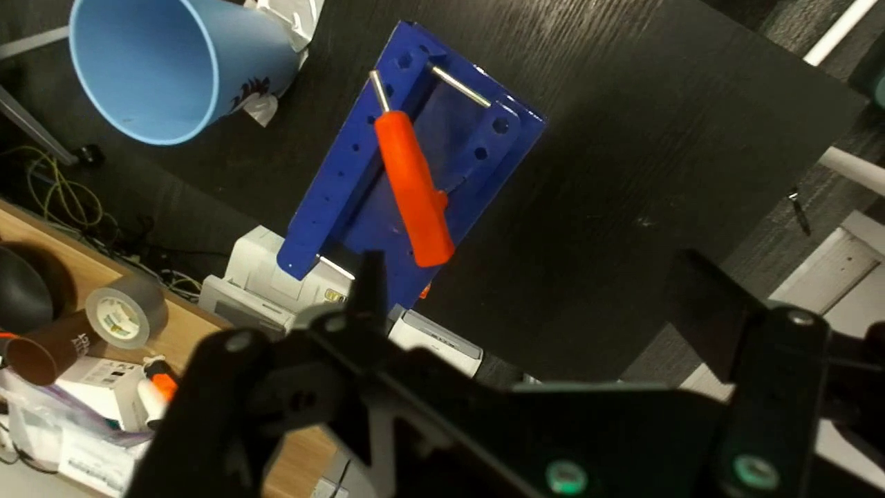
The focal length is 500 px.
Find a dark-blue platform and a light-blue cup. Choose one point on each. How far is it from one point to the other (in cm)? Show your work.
Dark-blue platform: at (339, 179), depth ~ 33.9 cm
Light-blue cup: at (146, 68), depth ~ 32.6 cm
Offset across the image ~ 14.1 cm
Depth offset = 33.9 - 32.6 = 1.3 cm
Straight-line distance = sqrt(offset across the image**2 + depth offset**2) = sqrt(14.1**2 + 1.3**2) = 14.2 cm
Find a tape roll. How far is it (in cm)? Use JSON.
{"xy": [122, 315], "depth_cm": 84.4}
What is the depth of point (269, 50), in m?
0.34
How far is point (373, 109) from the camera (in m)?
0.32
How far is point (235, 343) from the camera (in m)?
0.11
